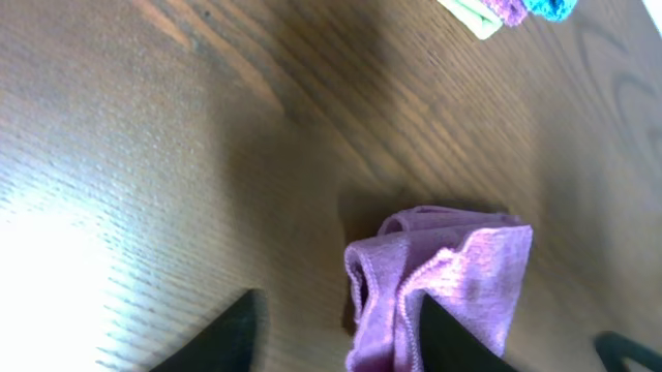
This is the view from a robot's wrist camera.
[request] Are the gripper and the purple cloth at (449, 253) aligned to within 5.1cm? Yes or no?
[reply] no
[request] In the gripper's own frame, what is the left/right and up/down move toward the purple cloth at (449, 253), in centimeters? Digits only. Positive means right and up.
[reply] 7, -5
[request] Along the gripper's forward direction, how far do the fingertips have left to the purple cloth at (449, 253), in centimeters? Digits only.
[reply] 8
